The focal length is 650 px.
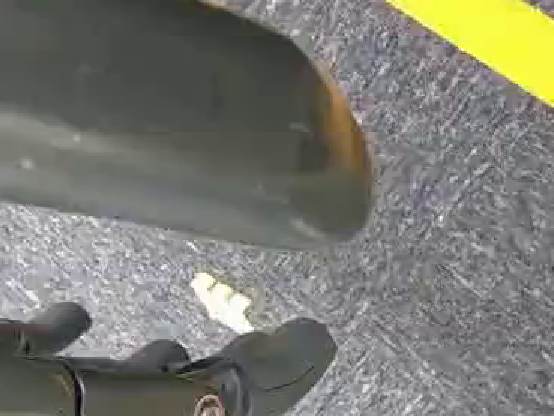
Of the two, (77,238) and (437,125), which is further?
(77,238)

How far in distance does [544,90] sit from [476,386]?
286 mm

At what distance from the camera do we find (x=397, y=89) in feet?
2.126

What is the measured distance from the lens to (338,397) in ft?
2.422

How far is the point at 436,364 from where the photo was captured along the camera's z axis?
68.8 cm

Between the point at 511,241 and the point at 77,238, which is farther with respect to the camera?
the point at 77,238

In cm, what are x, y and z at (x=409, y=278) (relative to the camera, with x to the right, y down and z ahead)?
(12.7, 7.0, 68.2)

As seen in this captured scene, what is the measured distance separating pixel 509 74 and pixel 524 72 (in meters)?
0.012

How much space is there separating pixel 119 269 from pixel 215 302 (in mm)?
141

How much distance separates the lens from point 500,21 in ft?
1.978

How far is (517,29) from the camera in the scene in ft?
1.967

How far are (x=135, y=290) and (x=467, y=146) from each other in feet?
1.405

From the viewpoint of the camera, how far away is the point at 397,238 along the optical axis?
67.8 centimetres

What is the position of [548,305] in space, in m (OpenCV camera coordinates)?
(0.238, 0.087, 0.637)

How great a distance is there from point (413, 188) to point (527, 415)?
9.27 inches

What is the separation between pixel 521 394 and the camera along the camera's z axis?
66.2 centimetres

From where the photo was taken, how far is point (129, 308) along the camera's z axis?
0.827 meters

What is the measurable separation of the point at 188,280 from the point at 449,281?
0.969 feet

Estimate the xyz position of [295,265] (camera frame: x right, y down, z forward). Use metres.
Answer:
(0.016, 0.062, 0.727)

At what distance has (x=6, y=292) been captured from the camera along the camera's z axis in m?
0.915
